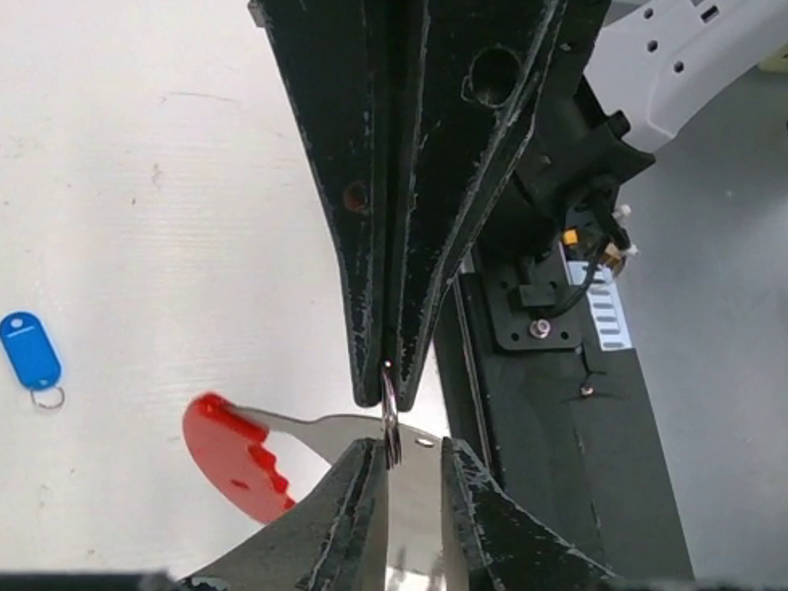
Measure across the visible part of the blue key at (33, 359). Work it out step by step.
Physical span ≈ 6.0 cm
Opposite edges: (13, 313), (55, 408)
Span in the image = √((55 - 13)² + (408 - 313)²) = 104 px
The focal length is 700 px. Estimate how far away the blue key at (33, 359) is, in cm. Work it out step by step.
Depth = focal length × physical span / span in the image = 700 × 6.0 / 104 = 40.4 cm
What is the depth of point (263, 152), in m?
0.481
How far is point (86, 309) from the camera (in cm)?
40.6
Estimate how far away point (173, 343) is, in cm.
41.5
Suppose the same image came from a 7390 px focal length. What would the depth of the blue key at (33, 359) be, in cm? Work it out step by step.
Depth = focal length × physical span / span in the image = 7390 × 6.0 / 104 = 426.3 cm
